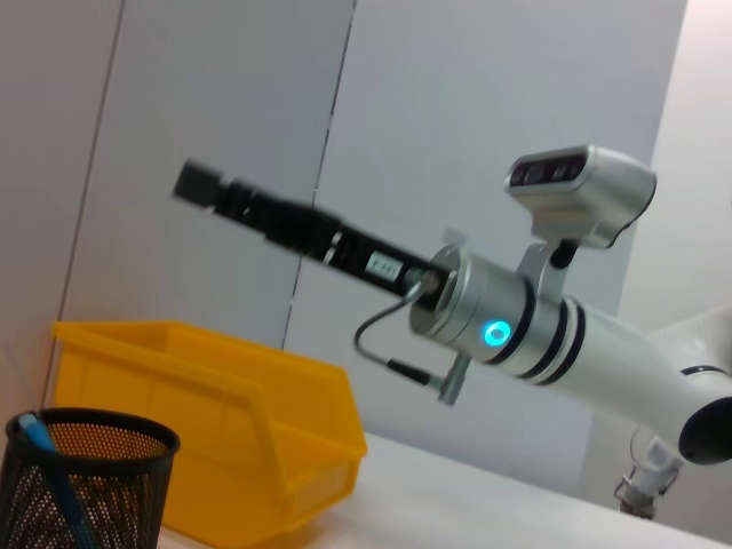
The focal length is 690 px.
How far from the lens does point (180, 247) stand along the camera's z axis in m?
0.67

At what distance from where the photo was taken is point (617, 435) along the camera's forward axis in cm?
224.6

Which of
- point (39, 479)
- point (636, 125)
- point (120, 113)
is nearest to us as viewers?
point (39, 479)

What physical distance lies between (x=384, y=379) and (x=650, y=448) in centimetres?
118.3

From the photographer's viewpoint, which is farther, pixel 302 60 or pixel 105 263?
pixel 302 60

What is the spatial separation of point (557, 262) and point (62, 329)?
35.7 centimetres

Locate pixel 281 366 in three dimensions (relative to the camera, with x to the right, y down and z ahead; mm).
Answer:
(-65, 76, 592)

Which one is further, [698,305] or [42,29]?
[698,305]

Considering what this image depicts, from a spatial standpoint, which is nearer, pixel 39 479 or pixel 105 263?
pixel 39 479

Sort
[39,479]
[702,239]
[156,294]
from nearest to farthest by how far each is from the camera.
[39,479]
[156,294]
[702,239]

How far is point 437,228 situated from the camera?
859 millimetres

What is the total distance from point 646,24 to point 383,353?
48.9cm

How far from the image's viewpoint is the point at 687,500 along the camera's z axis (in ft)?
7.17

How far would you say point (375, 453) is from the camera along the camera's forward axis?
77.8 centimetres

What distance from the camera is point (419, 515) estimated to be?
61.9cm

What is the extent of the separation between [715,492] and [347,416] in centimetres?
199.8

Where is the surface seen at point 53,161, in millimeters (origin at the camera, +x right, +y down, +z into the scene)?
(-224, -85, 516)

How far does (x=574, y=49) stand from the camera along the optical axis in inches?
32.09

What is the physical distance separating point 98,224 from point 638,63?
1.989 ft

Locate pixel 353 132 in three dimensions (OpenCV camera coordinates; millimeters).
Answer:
(-6, -187, 894)

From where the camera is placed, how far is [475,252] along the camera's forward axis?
33.28 inches

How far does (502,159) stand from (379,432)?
37.0cm

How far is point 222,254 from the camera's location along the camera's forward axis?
0.74 m
